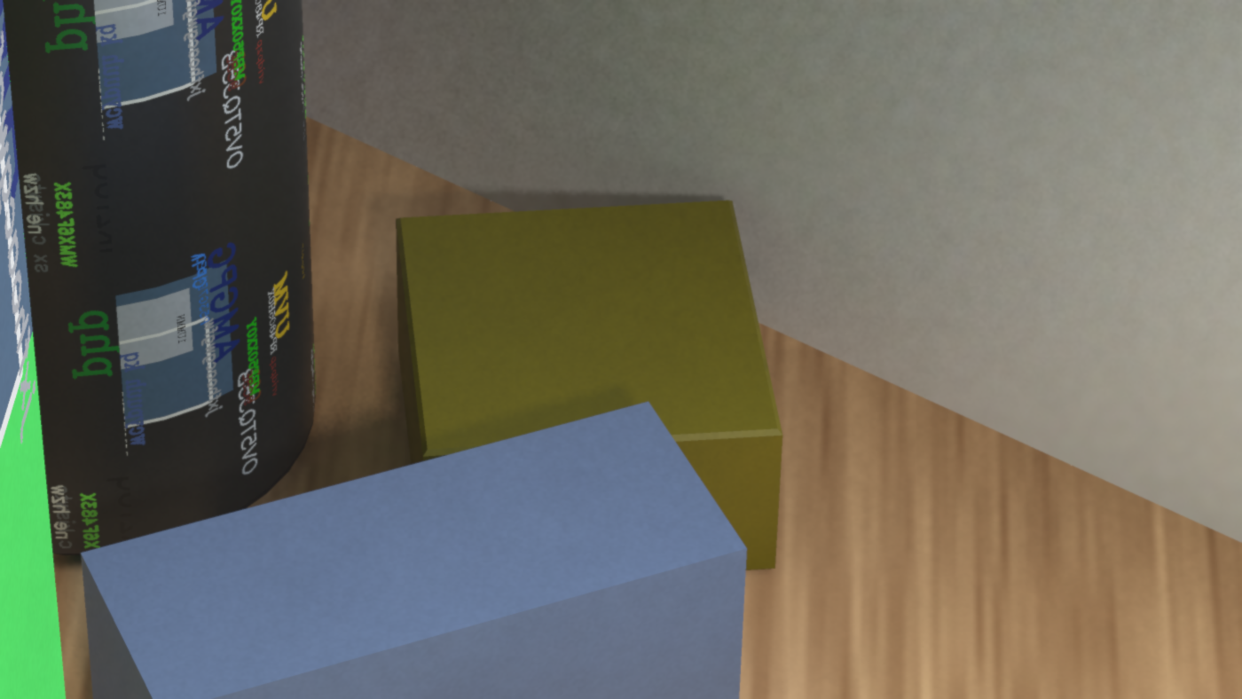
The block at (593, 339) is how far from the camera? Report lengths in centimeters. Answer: 62.4
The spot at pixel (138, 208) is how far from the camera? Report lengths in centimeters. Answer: 58.2
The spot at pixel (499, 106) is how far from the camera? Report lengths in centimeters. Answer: 68.0
